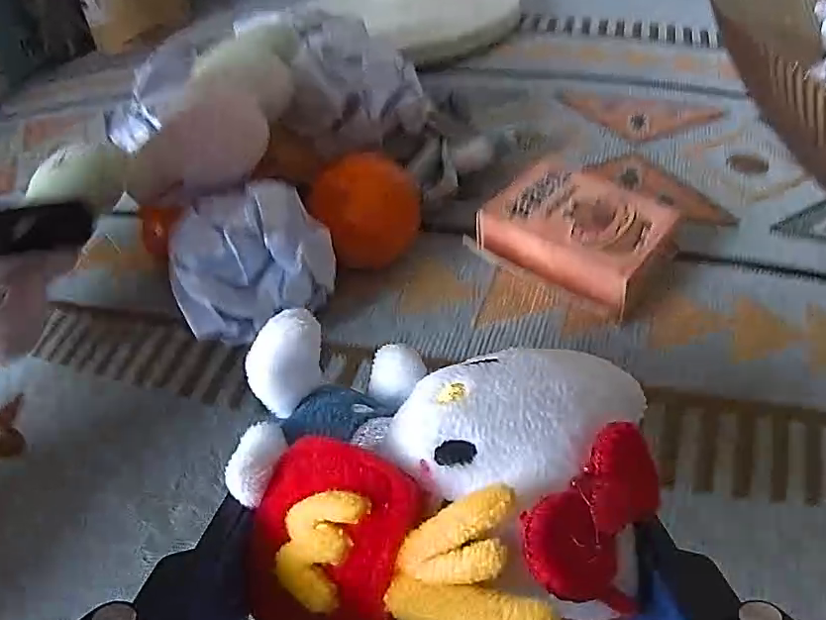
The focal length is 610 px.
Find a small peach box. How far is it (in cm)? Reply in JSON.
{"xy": [567, 228], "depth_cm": 19.0}
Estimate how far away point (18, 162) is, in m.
0.359
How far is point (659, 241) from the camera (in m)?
0.181
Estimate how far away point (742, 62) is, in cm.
18.5
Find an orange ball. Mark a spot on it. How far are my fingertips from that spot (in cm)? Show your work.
Where the fingertips would meet: at (427, 483), depth ≈ 12.9 cm
Orange ball: at (363, 196), depth ≈ 19.9 cm
Forward = object depth - fingertip depth = 19.9 - 12.9 = 7.0 cm
Right of the fingertips ≈ -2.0 cm
Down from the fingertips ≈ -7.6 cm
Distance = √(forward² + right² + down²) = √(7.0² + (-2.0)² + (-7.6)²) = 10.5 cm
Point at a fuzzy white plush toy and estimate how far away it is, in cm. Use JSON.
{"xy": [546, 424], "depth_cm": 9.1}
